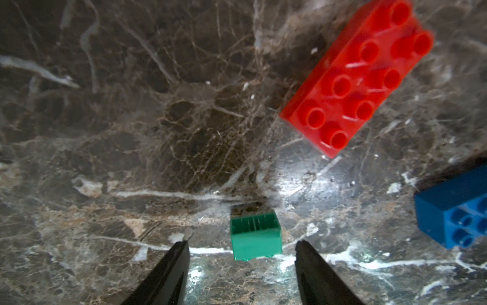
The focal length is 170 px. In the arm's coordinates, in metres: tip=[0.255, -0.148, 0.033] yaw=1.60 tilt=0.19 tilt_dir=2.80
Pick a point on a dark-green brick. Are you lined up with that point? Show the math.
Dark-green brick: at (254, 234)
Going straight down, the gripper lands at: (240, 236)
Offset right in the image ≈ 0.009 m
Offset up in the image ≈ 0.001 m
Image right, in the arm's axes = (cos(yaw), sin(yaw)) = (cos(1.60), sin(1.60)) = (-0.029, 1.000)
Image up, in the arm's axes = (-sin(yaw), cos(yaw)) = (-1.000, -0.029)
Move = offset right · image right + offset up · image up = 0.009 · (-0.029, 1.000) + 0.001 · (-1.000, -0.029) = (-0.001, 0.009) m
Goal = tip + move = (0.255, -0.148) + (-0.001, 0.009) = (0.254, -0.139) m
Length of the move = √((-0.001)² + 0.009²) = 0.009 m
Lined up (within 0.02 m)? 0.009 < 0.02, so yes
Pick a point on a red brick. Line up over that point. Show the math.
Red brick: at (352, 79)
Going straight down, the gripper lands at: (240, 236)
Offset right in the image ≈ 0.052 m
Offset up in the image ≈ 0.084 m
Image right, in the arm's axes = (cos(yaw), sin(yaw)) = (cos(1.60), sin(1.60)) = (-0.029, 1.000)
Image up, in the arm's axes = (-sin(yaw), cos(yaw)) = (-1.000, -0.029)
Move = offset right · image right + offset up · image up = 0.052 · (-0.029, 1.000) + 0.084 · (-1.000, -0.029) = (-0.086, 0.050) m
Goal = tip + move = (0.255, -0.148) + (-0.086, 0.050) = (0.169, -0.098) m
Length of the move = √((-0.086)² + 0.050²) = 0.099 m
Lined up to begin with (within 0.02 m)? 0.099 ≥ 0.02, so no
